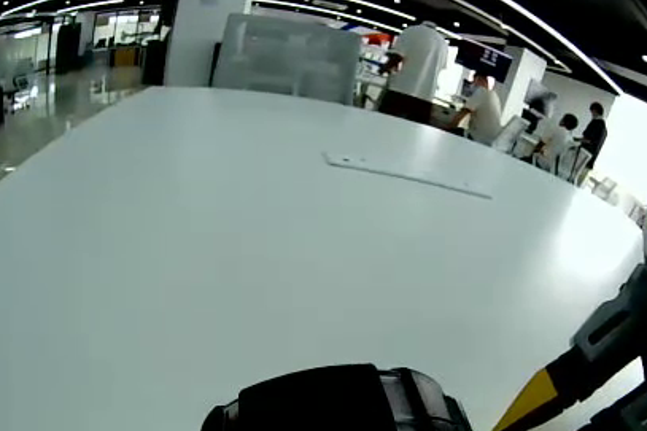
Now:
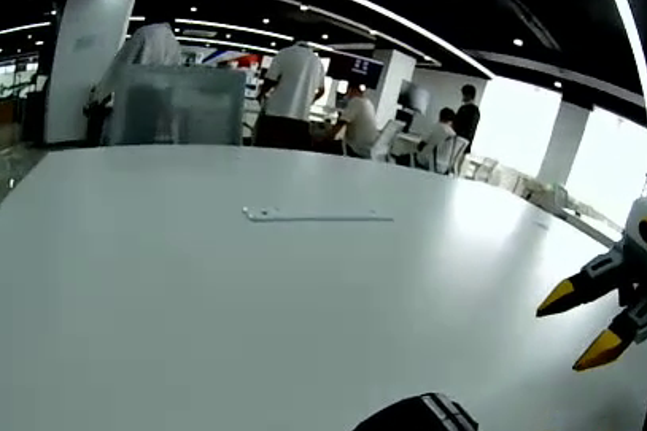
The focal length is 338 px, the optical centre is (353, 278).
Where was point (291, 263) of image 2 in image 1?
[353, 207]
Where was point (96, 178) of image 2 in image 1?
[185, 109]
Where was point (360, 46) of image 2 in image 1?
[491, 40]
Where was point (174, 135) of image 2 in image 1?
[284, 88]
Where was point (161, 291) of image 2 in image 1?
[198, 205]
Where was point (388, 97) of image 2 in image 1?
[515, 94]
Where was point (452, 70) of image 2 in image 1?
[581, 79]
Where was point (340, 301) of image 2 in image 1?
[393, 255]
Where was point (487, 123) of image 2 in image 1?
[611, 142]
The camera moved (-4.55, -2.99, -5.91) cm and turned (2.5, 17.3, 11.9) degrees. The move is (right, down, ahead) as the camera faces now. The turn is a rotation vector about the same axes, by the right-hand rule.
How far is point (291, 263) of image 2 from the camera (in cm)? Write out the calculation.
Match in image 1: (353, 207)
Lens distortion: small
Corrected for the turn = (353, 207) rotated by (-2.5, -17.3, -11.9) degrees = (235, 231)
Shift in x = 235 - 291 = -56 px
Pixels from centre = 235 - 353 = -118 px
Depth = (focal length · move right - pixels from centre · move ahead) / shift = (338 · (-4.55) - (-118) · (-5.91)) / (-56) = (-1537.9 - 697.38) / (-56) = -2235.28 / (-56) = 39.9 cm
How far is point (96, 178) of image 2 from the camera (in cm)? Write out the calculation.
Match in image 1: (185, 109)
Lens distortion: too large to triangulate
Depth ≈ 47.6 cm
